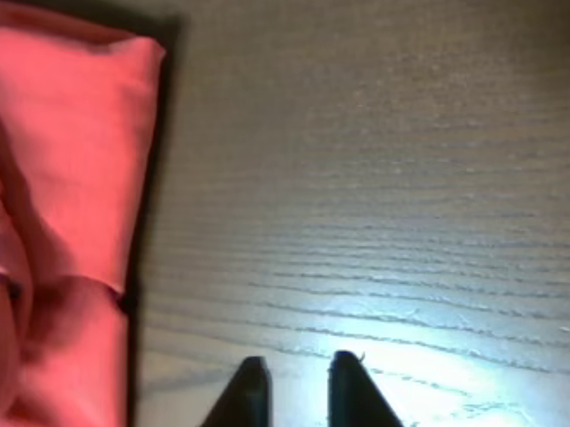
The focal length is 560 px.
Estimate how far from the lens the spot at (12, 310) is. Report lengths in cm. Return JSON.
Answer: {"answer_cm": 23.7}
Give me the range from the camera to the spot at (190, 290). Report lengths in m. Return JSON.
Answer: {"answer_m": 0.258}
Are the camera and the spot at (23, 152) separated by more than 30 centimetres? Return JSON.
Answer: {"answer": false}
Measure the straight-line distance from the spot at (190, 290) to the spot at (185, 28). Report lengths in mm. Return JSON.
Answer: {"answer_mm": 117}
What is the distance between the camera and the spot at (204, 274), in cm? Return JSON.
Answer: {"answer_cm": 25.4}
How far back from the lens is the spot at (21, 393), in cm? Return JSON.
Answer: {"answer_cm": 26.3}
